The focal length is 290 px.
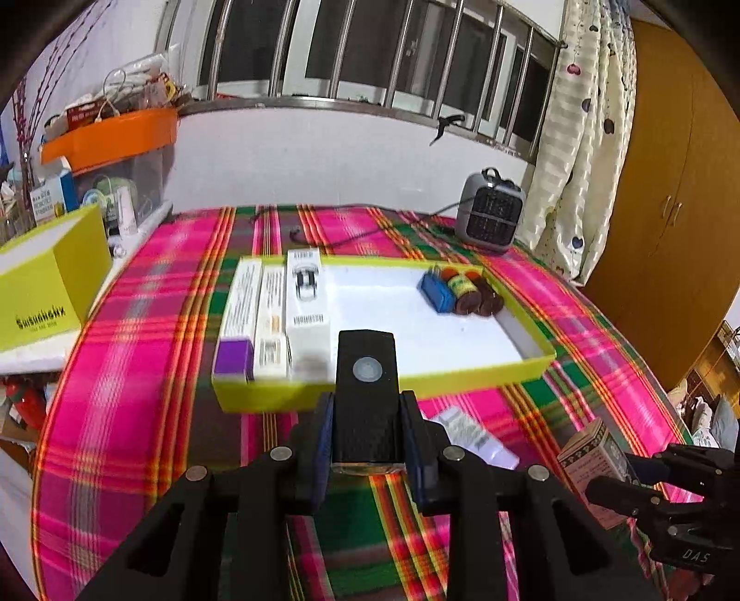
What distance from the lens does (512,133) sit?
0.701 m

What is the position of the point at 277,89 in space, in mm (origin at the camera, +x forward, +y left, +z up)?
(448, 199, 526)

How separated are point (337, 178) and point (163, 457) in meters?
0.666

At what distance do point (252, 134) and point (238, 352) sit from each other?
579 mm

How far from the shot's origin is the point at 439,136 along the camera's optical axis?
2.019ft

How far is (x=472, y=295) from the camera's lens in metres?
0.274

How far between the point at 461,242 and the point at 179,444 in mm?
495

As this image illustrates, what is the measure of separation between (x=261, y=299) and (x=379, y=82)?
70.5 centimetres

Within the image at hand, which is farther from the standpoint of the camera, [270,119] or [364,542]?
[270,119]

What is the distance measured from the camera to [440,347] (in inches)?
9.84

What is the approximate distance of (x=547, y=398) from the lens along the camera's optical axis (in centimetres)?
22.2

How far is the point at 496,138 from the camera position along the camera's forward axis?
2.394ft

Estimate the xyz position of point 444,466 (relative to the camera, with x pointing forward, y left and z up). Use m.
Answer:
(0.074, -0.023, -0.042)

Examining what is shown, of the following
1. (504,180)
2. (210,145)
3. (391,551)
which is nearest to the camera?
(391,551)

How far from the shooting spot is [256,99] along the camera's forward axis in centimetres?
44.4

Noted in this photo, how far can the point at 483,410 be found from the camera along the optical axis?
0.674 feet

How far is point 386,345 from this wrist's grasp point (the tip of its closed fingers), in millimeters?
27

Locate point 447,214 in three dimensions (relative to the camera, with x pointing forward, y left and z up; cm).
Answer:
(78.2, -24.4, 33.1)

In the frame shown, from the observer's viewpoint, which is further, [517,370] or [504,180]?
[504,180]

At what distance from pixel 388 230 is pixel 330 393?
0.384m

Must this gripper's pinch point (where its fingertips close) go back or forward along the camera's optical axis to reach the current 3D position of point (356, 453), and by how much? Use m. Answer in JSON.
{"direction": "back", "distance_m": 0.030}

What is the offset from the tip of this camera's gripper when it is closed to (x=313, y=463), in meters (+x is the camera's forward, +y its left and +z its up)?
(-0.055, 0.015, -0.006)

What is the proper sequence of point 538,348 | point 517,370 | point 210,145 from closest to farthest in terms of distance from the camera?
point 517,370
point 538,348
point 210,145

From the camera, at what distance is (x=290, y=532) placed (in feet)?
0.397

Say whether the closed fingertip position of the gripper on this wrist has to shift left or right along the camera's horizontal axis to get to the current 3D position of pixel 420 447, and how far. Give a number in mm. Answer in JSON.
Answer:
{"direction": "right", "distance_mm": 17}

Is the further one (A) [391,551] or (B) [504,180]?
(B) [504,180]

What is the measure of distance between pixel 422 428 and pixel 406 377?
3.41 inches
